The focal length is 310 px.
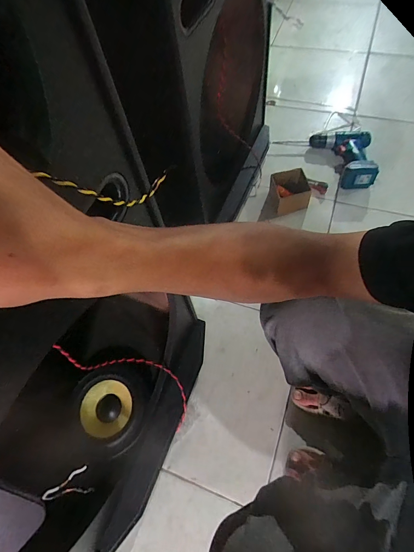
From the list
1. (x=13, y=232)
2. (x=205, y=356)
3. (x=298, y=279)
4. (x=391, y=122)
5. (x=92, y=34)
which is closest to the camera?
(x=13, y=232)

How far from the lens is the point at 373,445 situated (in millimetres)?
589

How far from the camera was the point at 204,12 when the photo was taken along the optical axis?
551 mm

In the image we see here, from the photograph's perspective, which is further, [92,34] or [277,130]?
[277,130]

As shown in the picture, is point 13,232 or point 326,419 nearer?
point 13,232

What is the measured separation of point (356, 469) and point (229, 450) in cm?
23.9

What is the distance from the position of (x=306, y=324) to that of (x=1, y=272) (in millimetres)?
300

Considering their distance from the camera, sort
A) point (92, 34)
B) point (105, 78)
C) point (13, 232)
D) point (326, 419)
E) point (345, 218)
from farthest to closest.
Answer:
1. point (345, 218)
2. point (326, 419)
3. point (105, 78)
4. point (92, 34)
5. point (13, 232)

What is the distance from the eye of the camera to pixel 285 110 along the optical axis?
1177 millimetres

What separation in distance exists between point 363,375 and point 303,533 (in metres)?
0.174

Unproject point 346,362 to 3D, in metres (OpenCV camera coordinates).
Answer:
(0.164, 0.102, 0.360)

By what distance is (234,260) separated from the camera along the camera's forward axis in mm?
235

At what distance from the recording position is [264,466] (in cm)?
60.9

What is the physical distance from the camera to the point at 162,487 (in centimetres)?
62.4

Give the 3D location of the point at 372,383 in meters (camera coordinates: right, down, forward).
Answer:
(0.202, 0.132, 0.375)

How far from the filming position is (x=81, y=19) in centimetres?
19.9

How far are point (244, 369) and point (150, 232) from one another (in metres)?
0.572

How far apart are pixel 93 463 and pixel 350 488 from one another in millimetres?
446

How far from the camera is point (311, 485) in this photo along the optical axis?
0.349m

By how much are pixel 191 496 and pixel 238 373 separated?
10.13 inches

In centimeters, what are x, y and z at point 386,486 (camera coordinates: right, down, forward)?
(21.9, 25.6, 37.3)

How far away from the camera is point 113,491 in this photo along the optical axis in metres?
0.567

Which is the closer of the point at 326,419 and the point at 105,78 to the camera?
the point at 105,78
